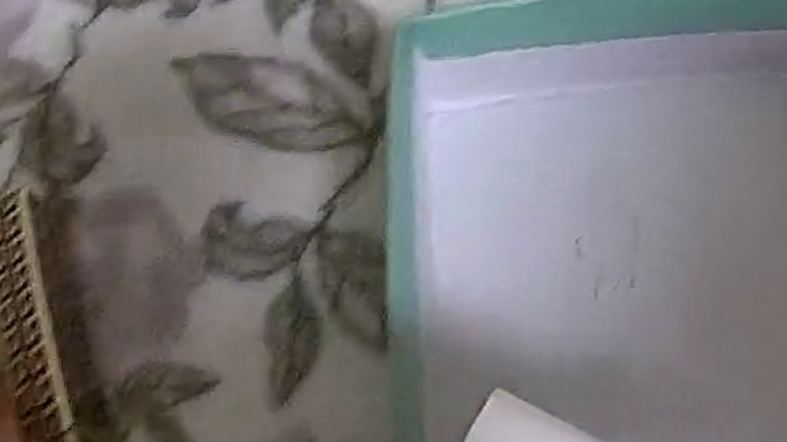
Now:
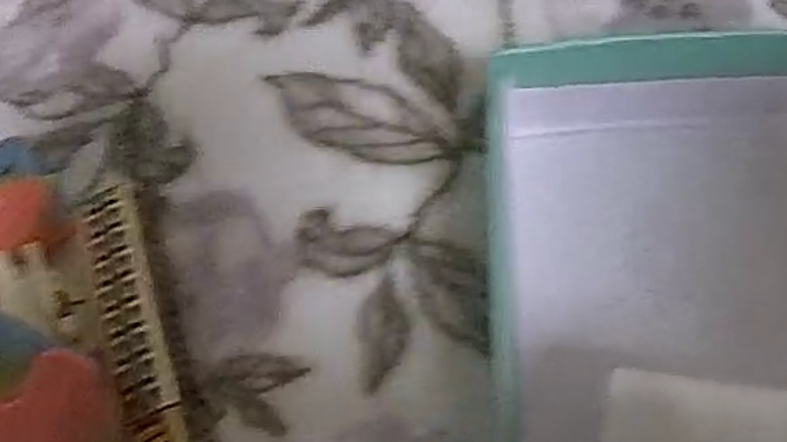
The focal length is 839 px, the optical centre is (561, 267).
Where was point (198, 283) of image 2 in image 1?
[105, 290]
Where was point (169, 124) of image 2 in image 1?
[79, 118]
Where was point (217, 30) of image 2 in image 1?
[128, 14]
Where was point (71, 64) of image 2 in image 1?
out of view
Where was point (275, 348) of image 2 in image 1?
[181, 359]
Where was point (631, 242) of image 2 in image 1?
[561, 229]
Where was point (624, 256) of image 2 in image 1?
[553, 245]
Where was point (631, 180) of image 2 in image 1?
[562, 157]
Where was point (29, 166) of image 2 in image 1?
out of view
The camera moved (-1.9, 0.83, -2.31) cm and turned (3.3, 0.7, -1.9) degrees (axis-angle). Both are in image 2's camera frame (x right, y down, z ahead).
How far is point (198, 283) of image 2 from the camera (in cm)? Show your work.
Same point in image 1: (105, 290)
Lens distortion: too large to triangulate
Depth: about 20.3 cm
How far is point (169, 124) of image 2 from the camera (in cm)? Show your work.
Same point in image 1: (79, 118)
Lens distortion: too large to triangulate
Depth: about 22.3 cm
